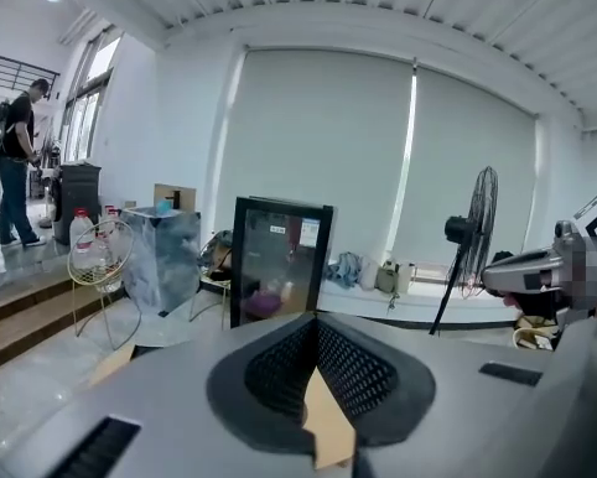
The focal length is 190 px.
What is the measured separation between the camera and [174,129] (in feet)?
5.11

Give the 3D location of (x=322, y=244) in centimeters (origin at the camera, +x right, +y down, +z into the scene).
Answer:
(9.4, 2.3, 73.4)

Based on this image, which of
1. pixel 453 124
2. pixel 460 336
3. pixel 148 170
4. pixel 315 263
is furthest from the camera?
pixel 148 170

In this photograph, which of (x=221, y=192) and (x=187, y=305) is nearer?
(x=187, y=305)

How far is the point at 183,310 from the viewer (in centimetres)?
152.2

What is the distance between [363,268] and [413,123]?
1.43 metres

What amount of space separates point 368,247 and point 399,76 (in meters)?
1.71

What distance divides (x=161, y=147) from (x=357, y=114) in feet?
6.53

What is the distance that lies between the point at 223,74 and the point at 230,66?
144 mm

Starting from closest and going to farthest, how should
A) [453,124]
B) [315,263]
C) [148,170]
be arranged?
[315,263] < [453,124] < [148,170]

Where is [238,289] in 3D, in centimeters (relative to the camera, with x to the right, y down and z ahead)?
(-26.5, 22.2, 81.3)

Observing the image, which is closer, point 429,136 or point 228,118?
point 429,136

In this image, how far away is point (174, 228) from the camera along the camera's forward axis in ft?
4.44

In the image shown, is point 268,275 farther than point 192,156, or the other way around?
point 192,156

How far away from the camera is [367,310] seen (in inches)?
62.85

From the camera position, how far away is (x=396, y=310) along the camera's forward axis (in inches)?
60.49

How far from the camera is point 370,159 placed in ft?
4.91

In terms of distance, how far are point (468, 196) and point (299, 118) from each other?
183.5 centimetres

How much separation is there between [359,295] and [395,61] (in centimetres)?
228.4

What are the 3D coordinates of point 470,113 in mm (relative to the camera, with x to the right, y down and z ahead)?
(1696, -1239, 1168)

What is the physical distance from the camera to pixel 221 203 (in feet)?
5.98

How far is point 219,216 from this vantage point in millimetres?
1852

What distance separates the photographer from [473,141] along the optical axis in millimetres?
1237
